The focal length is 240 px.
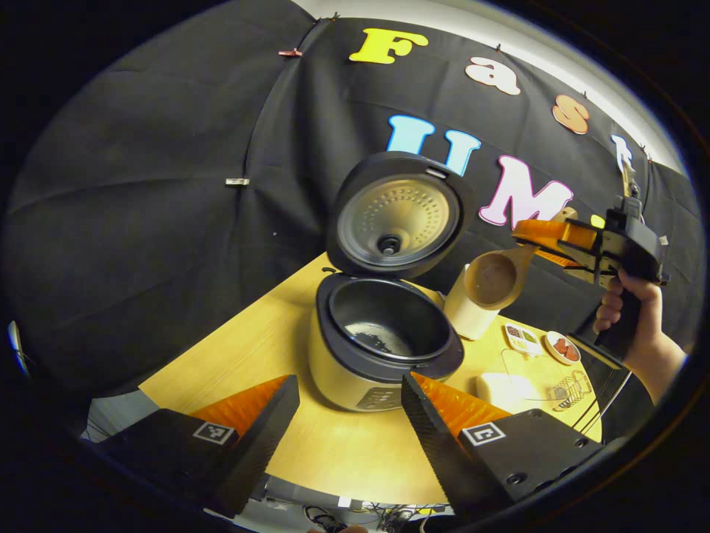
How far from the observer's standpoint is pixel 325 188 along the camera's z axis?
81.3 cm

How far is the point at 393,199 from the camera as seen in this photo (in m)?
0.347

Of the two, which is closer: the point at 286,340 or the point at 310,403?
the point at 310,403

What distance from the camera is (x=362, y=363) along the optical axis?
264mm

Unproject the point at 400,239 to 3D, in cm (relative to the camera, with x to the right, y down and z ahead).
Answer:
(8.1, -5.5, 41.4)

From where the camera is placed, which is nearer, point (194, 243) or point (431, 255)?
point (431, 255)

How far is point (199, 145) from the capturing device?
1.744ft

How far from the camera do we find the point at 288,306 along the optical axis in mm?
542

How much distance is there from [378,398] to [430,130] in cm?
87.1

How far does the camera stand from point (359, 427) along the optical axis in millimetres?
295

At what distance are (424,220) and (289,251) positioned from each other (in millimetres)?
690

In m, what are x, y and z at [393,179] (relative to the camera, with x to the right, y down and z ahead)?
(0.054, -0.138, 0.309)

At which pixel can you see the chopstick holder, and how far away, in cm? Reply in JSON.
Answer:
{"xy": [474, 314], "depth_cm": 55.2}

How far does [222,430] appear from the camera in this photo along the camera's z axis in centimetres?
6.3

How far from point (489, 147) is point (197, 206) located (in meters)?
1.036

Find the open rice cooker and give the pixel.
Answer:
[384, 348]

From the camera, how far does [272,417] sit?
90mm

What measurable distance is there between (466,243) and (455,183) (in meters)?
0.544

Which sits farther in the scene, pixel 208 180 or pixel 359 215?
pixel 208 180
